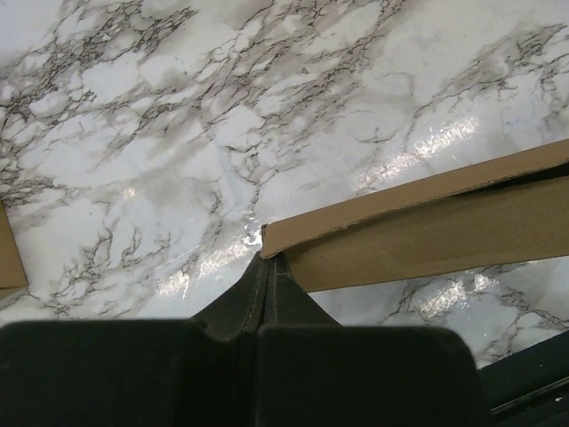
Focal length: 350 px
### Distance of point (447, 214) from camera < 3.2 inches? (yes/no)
no

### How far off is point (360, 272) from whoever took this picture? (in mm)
about 156 millimetres

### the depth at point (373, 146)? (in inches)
about 11.2 inches

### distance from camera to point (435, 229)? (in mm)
about 150 millimetres

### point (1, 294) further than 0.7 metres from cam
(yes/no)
no

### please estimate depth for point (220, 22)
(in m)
about 0.313 metres

